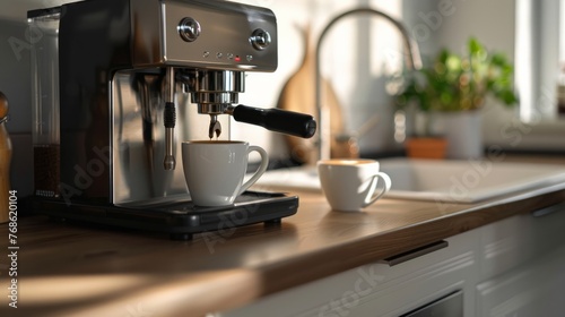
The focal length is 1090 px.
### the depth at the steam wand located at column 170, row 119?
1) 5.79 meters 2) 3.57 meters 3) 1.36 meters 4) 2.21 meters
3)

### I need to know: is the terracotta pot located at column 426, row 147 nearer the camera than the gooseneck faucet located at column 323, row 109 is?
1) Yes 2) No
2)

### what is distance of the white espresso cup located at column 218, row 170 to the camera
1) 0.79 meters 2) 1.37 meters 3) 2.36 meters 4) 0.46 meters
2)

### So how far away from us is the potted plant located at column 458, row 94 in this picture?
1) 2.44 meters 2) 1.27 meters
1)

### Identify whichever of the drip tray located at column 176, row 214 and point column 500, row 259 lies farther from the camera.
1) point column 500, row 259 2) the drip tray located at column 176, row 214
1)

